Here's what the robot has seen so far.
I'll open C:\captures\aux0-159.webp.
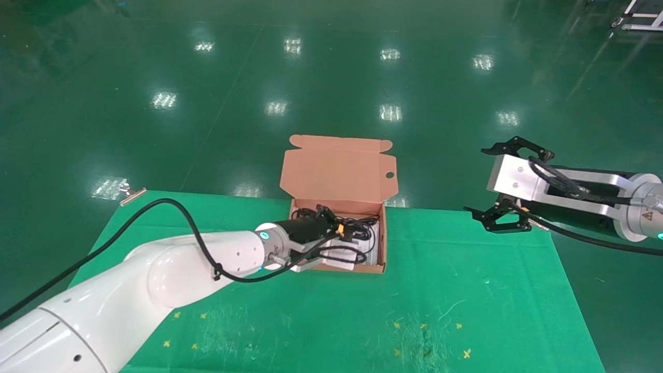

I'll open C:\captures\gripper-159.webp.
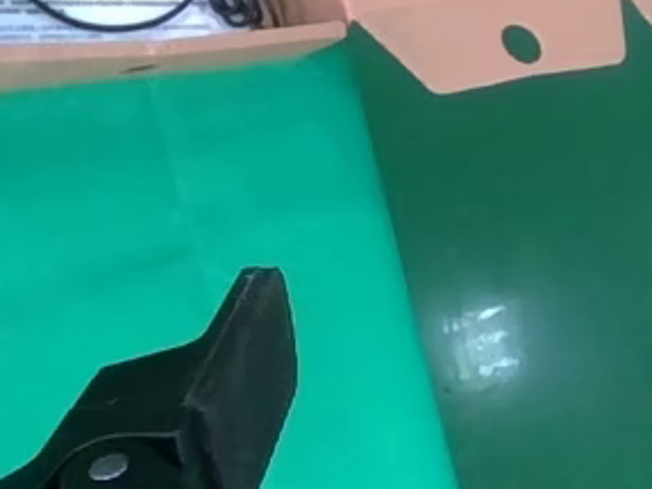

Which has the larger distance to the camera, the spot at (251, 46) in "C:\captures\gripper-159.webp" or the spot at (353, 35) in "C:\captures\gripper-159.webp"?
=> the spot at (353, 35) in "C:\captures\gripper-159.webp"
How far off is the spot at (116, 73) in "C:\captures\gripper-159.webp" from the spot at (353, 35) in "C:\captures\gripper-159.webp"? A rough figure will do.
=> about 14 cm
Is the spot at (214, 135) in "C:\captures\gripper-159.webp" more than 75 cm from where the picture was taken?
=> no
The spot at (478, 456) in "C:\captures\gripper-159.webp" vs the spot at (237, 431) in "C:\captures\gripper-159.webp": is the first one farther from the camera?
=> yes
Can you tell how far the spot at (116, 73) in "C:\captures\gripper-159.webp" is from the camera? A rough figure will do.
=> about 45 cm
